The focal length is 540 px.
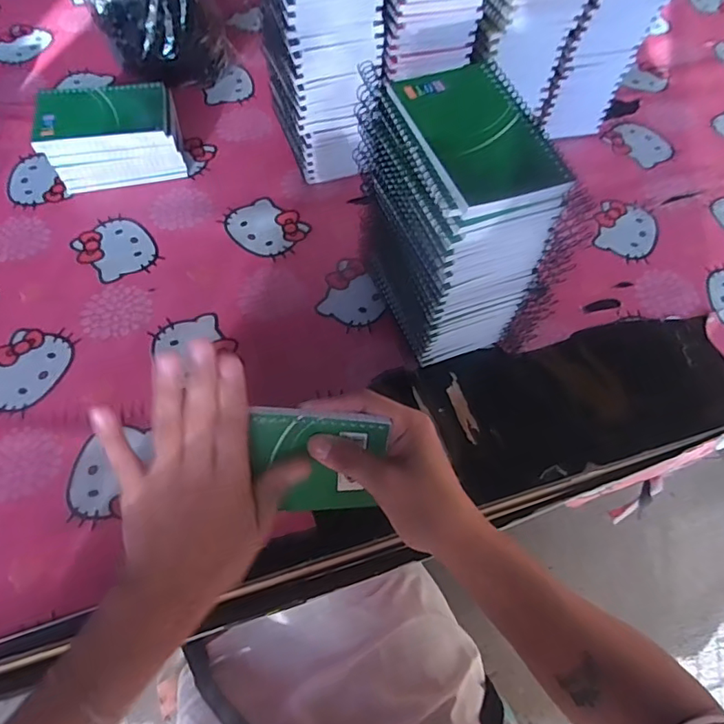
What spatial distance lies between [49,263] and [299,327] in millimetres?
272

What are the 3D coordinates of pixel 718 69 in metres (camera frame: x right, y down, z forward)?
(0.511, -0.419, 0.776)

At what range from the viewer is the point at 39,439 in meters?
0.46

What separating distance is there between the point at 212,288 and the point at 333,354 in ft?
0.47

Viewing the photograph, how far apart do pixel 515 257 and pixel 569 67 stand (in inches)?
13.05

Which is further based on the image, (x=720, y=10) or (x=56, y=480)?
(x=720, y=10)

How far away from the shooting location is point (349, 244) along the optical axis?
582mm

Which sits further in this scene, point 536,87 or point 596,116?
point 596,116

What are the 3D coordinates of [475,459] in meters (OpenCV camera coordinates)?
(0.099, 0.085, 0.472)

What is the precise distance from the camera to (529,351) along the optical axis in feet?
1.77

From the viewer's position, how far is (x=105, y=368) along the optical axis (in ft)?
1.64

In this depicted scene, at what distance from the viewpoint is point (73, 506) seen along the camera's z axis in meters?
0.43

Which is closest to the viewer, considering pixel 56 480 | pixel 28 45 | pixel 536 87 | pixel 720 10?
pixel 56 480

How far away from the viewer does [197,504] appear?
1.113ft

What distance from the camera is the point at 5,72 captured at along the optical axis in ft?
2.34

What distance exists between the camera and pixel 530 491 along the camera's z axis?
47.0 cm

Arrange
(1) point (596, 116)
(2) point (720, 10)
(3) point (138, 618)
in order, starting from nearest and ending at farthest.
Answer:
(3) point (138, 618) < (1) point (596, 116) < (2) point (720, 10)

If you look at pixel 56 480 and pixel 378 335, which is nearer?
pixel 56 480

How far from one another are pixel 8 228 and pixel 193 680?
1.705 ft

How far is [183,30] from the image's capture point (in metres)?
0.64

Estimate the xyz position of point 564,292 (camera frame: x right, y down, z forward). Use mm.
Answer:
(210, -72, 561)

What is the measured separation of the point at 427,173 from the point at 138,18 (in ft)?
1.49

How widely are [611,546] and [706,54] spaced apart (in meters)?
1.03
